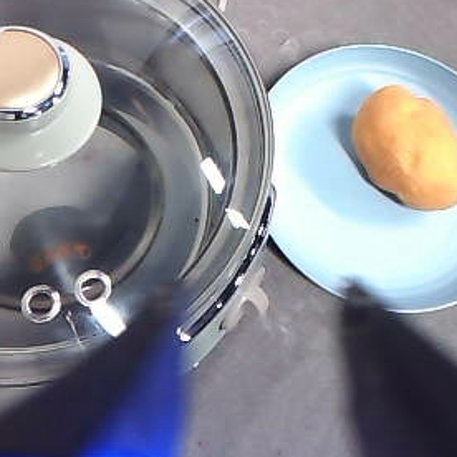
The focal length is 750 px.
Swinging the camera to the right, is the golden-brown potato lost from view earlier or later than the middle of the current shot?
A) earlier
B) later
B) later
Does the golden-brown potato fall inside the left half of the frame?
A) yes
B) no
B) no
